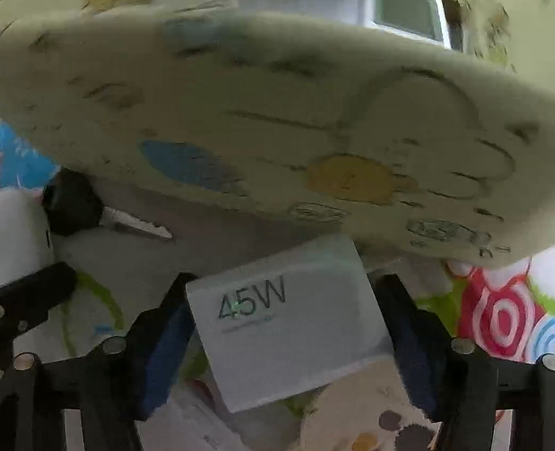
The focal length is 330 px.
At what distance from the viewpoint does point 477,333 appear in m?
0.111

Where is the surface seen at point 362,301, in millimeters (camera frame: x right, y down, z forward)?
(25, 23, 96)

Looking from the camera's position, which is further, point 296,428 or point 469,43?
point 469,43

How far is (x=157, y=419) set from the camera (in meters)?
0.106

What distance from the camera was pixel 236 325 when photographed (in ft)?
0.317

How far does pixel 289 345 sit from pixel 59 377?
67 mm

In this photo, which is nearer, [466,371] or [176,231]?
[466,371]

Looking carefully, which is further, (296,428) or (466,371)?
(296,428)

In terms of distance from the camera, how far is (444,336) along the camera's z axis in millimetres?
78

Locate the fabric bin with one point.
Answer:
(290, 108)

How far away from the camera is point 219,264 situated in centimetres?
11.8

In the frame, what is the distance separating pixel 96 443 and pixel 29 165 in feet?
0.467

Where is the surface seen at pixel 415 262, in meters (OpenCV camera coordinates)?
(0.052, 0.015, 0.118)

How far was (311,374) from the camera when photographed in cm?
9.2

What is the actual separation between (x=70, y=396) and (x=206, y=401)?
5.7cm

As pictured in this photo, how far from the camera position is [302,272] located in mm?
99

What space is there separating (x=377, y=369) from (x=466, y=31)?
0.578ft

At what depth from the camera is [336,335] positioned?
9.4cm
